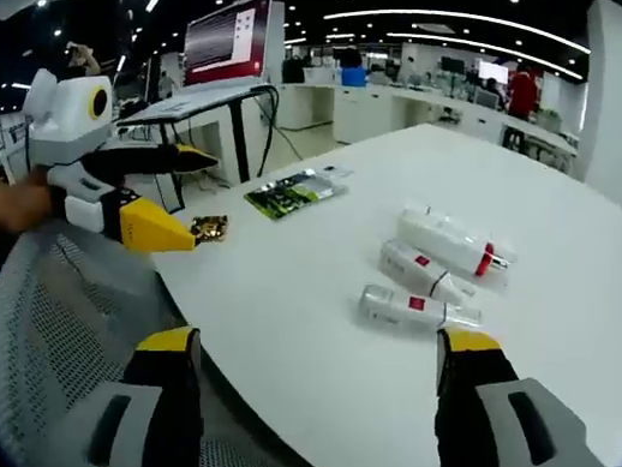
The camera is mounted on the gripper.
Input: In terms of distance from the camera, does pixel (400, 391) exceed pixel (446, 79)?
Output: nope
Input: Pixel (350, 82) nearer to the lens than pixel (315, 107)?
Output: yep
Input: camera to pixel (508, 72) distance pls
Measure in feet. Roughly is fine. Number only.
Output: 9
